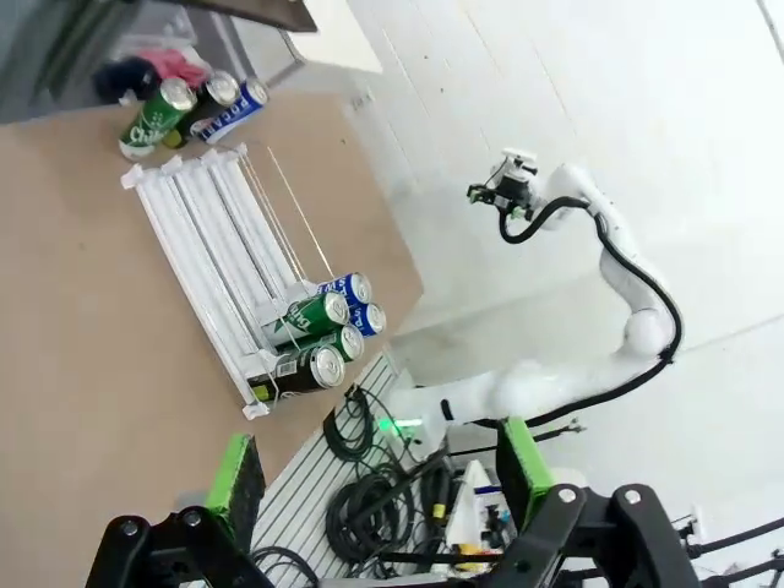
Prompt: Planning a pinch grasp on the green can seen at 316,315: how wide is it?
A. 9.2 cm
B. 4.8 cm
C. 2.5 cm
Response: B

